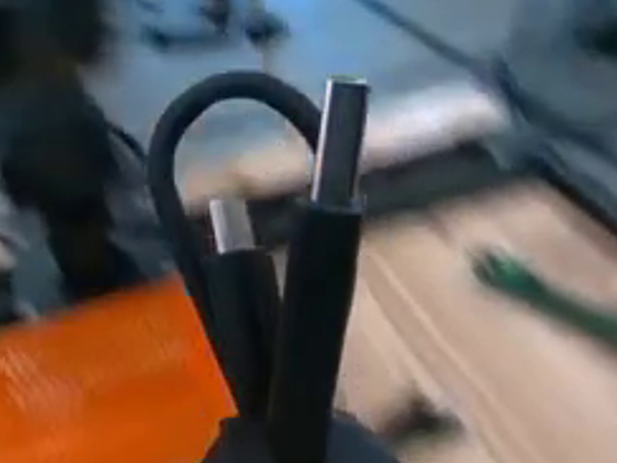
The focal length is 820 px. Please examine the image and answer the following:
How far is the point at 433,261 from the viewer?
62.1cm

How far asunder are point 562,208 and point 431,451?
0.900 ft

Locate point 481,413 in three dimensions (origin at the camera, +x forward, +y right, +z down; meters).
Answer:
(0.486, 0.099, 0.107)

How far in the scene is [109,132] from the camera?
1.823 ft

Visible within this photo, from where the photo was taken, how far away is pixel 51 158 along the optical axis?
0.530 meters

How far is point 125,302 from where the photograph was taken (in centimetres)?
50.6

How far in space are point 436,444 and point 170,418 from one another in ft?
0.501

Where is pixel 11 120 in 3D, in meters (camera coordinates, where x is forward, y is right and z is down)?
(0.516, -0.192, -0.072)

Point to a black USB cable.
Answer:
[322, 294]

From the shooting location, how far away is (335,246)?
3.70 inches

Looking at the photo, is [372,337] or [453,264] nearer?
[372,337]

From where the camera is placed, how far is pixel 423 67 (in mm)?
3078

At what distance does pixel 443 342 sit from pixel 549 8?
2.095m

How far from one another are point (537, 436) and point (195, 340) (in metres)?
0.213

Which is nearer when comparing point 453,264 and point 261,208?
point 453,264

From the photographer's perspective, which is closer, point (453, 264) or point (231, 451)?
point (231, 451)

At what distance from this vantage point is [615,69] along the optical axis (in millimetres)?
2409

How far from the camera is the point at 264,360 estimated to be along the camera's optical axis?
0.345 feet
